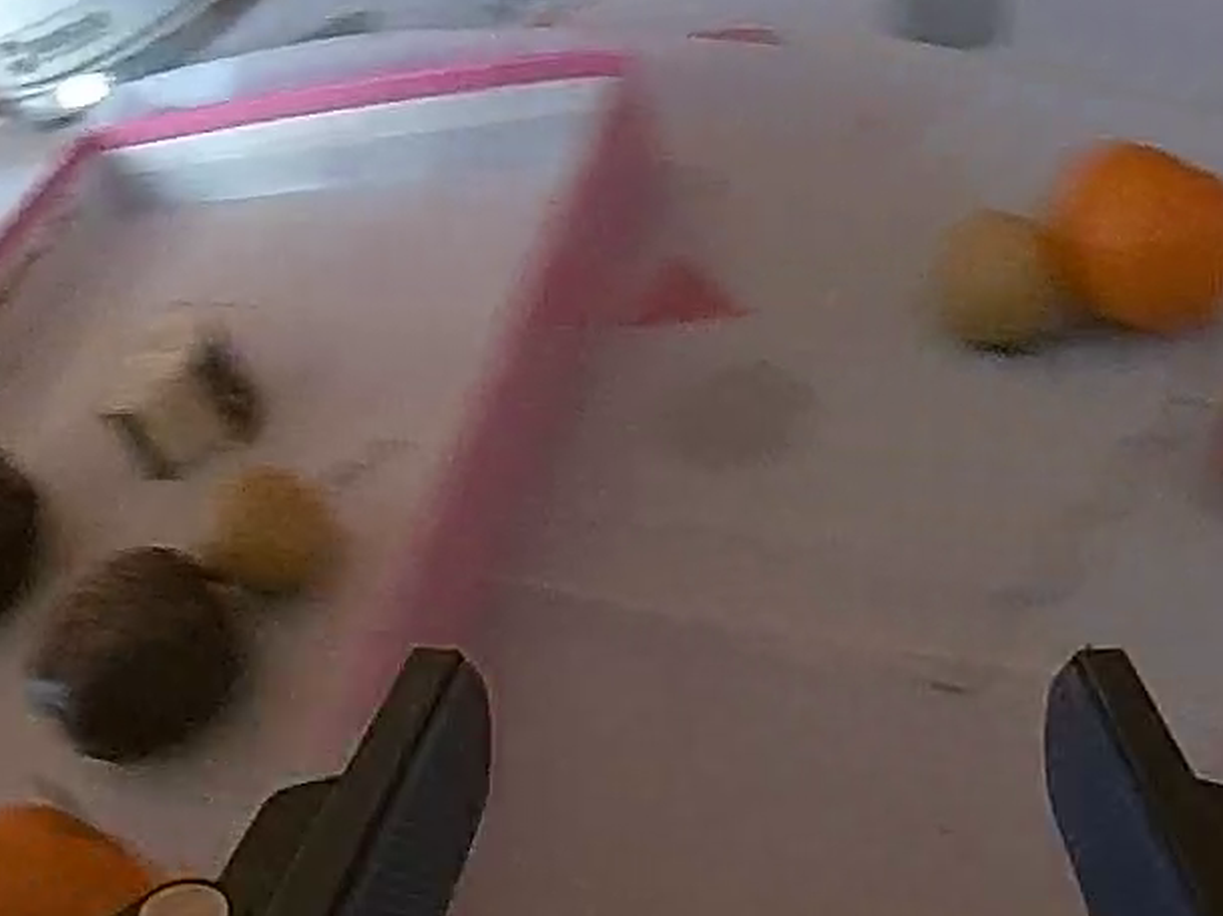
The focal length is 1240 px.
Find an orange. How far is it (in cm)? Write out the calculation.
Position in the image: (1153, 232)
Edge pixels: (1112, 322), (1184, 161)
Apparent size = √((1184 − 1112)² + (322 − 161)²) = 176 px
Actual size ≈ 3.4 cm
Depth = focal length × actual size ÷ apparent size = 1240 × 3.4 ÷ 176 = 24.0 cm
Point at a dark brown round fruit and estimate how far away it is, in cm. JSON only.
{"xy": [139, 657], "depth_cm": 18.7}
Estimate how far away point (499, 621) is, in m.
0.211
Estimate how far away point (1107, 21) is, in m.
0.304
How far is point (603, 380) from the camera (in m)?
0.253
